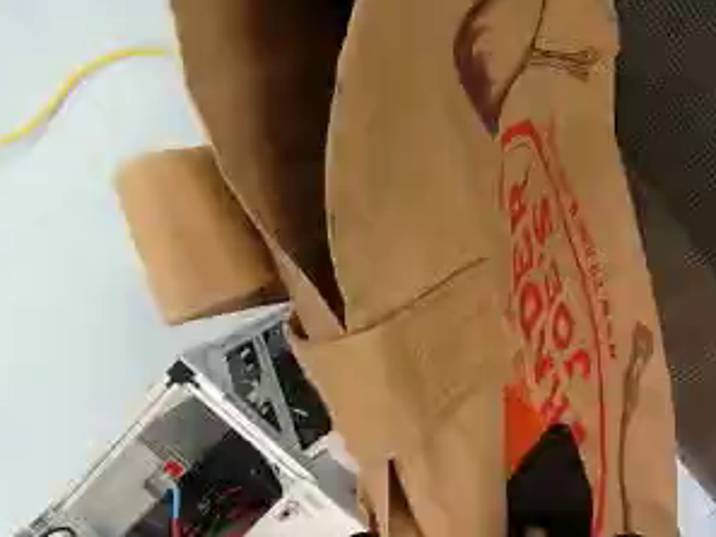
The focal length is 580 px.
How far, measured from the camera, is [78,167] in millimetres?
1292

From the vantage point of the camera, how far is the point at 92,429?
4.509 feet

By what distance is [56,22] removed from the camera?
1.259 m

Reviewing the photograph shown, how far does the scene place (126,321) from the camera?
1317mm

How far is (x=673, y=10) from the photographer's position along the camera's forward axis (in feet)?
1.302

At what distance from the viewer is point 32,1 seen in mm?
1264

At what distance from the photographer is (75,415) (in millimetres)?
1381

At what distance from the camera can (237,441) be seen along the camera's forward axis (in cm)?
76.4

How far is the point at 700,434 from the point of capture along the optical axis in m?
0.431
